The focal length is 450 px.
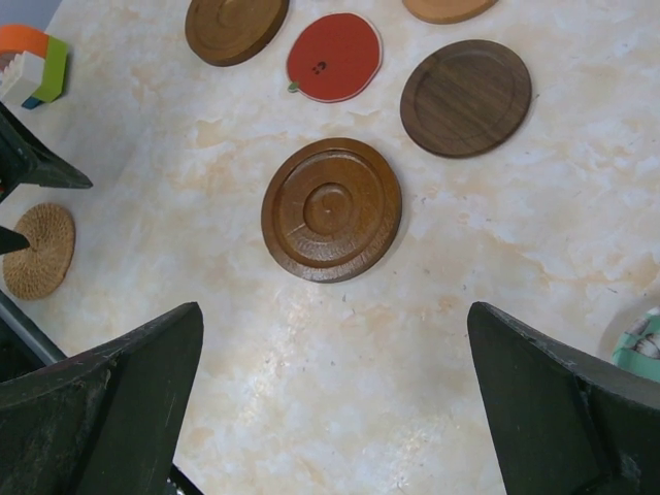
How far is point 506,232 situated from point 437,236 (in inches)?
1.75

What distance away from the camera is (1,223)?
1.655 ft

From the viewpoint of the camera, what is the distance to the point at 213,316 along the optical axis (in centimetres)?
36.0

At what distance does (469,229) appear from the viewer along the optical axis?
0.293 meters

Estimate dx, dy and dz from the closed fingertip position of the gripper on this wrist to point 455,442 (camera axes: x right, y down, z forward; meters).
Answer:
(0.075, 0.098, 0.118)

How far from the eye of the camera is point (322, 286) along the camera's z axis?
32.7 cm

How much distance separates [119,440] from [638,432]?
9.6 centimetres

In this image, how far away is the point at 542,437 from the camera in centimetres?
9.3

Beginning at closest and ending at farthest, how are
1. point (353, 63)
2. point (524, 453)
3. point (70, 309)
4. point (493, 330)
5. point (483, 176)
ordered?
point (524, 453) < point (493, 330) < point (483, 176) < point (353, 63) < point (70, 309)

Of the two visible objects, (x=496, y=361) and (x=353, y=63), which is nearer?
(x=496, y=361)

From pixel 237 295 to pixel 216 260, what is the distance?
38mm

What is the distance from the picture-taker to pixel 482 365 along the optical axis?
13.4 cm

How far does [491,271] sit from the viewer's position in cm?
28.1

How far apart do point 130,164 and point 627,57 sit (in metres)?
0.420

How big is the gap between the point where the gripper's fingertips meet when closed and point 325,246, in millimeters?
177

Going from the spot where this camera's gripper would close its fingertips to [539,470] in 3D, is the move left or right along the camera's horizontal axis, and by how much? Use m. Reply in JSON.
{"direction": "right", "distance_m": 0.044}

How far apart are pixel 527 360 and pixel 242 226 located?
29.5 centimetres

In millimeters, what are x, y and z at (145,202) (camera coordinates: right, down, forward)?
(-171, -42, 420)

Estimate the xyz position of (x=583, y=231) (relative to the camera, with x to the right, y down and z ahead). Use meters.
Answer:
(0.154, -0.010, 0.264)

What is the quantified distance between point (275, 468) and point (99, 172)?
334 mm

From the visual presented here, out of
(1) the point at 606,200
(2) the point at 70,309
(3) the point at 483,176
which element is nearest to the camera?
(1) the point at 606,200

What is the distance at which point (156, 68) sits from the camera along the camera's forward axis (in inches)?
18.01

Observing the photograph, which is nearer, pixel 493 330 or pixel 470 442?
pixel 493 330

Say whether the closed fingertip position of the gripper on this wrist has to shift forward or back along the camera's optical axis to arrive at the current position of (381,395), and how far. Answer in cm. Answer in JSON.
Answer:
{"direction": "forward", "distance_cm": 14.3}

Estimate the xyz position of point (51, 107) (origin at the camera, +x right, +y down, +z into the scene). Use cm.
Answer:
(-31.7, -15.9, 51.5)

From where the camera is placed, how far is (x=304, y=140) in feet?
1.191

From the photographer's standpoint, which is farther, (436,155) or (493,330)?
(436,155)
